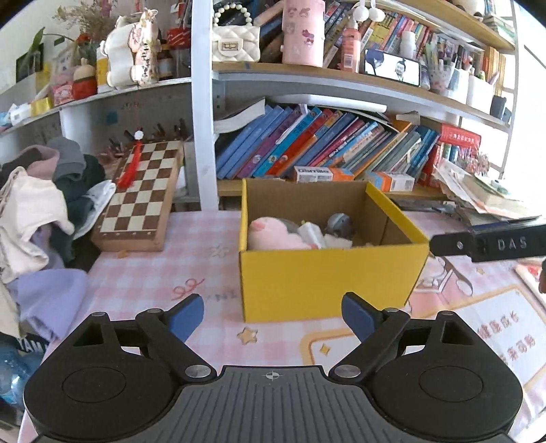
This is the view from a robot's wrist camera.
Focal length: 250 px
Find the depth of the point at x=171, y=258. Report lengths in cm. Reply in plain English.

The distance from the camera to the point at x=171, y=258 is 42.5cm.

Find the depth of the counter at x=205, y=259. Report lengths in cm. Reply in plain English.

The distance from the camera to the counter at x=205, y=259 is 42.8cm.

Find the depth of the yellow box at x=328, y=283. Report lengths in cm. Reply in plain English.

The distance from the camera to the yellow box at x=328, y=283 is 28.9cm.

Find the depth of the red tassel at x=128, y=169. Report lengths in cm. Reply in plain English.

The distance from the camera to the red tassel at x=128, y=169 is 48.0cm.

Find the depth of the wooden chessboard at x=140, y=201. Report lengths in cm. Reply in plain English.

The distance from the camera to the wooden chessboard at x=140, y=201 is 44.1cm.

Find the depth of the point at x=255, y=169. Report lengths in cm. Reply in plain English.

The distance from the camera to the point at x=255, y=169 is 62.5cm.

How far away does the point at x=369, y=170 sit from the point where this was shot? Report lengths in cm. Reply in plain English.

The z-distance from the camera to the point at x=369, y=170 is 64.9cm.

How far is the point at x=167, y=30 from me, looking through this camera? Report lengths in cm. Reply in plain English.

In camera coordinates, the point at x=167, y=30 has a depth of 43.8cm.

